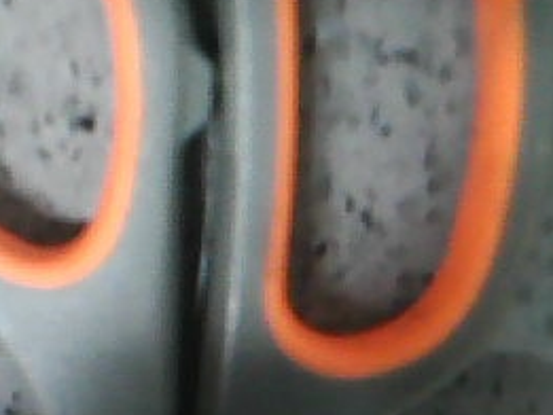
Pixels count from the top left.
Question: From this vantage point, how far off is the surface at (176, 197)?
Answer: 10.6 centimetres

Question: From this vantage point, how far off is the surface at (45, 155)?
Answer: 11.2 centimetres

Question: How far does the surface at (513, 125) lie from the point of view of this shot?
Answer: 11.0 centimetres

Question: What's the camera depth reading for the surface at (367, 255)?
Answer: 11.7 centimetres

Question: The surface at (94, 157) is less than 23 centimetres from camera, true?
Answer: yes

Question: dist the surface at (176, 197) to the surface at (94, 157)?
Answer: 1.3 centimetres

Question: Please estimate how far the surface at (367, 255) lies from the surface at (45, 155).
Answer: 3.7 centimetres

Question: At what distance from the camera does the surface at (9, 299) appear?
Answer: 10.3 centimetres

